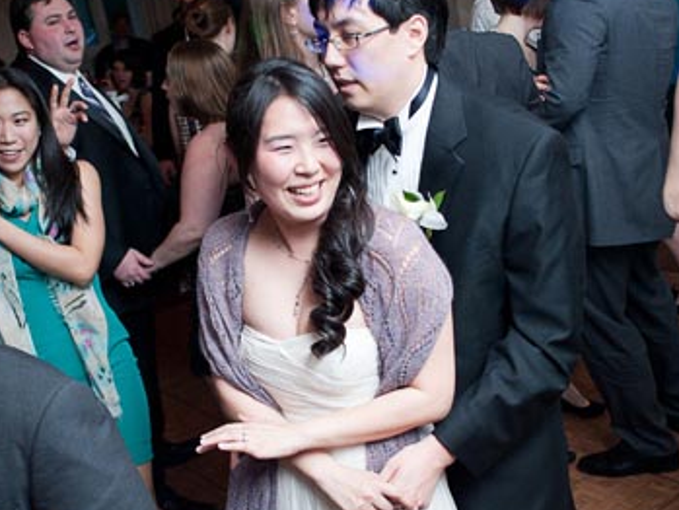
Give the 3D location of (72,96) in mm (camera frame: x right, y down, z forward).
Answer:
(-818, -484, 3205)

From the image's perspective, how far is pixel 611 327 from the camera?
3473mm

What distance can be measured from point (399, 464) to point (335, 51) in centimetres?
80

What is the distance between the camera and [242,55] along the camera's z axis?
3.02 metres

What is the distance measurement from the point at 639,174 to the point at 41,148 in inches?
75.7

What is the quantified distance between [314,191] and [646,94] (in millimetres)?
2096

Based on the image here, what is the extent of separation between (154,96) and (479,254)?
11.8 feet

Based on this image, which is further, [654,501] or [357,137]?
[654,501]

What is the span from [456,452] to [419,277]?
32cm

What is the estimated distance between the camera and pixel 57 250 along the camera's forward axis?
8.79 feet

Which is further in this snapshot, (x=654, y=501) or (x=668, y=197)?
(x=654, y=501)

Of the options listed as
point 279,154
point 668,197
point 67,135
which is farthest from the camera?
point 67,135

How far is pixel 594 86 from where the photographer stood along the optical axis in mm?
3551

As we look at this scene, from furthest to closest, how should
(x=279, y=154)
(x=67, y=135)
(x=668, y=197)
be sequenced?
(x=67, y=135) > (x=668, y=197) > (x=279, y=154)

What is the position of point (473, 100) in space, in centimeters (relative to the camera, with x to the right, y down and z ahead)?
(25, -29, 201)

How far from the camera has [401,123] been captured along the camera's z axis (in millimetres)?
2040

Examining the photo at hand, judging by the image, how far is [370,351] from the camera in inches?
72.3

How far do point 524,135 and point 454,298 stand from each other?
1.06 ft

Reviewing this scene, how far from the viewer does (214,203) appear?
10.0 feet

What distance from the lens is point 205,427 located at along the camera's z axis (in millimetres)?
4636

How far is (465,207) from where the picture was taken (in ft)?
6.39

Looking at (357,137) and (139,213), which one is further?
(139,213)

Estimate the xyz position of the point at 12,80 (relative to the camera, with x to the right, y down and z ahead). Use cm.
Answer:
(-85, -45, 270)
